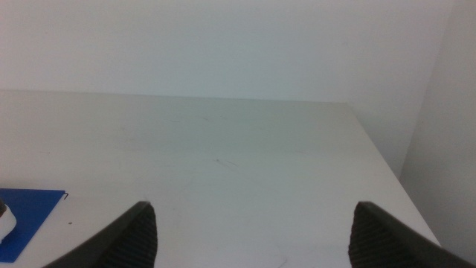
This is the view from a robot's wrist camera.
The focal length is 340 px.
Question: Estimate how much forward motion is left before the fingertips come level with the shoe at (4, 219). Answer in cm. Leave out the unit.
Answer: 16.6

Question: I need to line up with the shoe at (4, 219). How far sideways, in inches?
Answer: 8.9 left

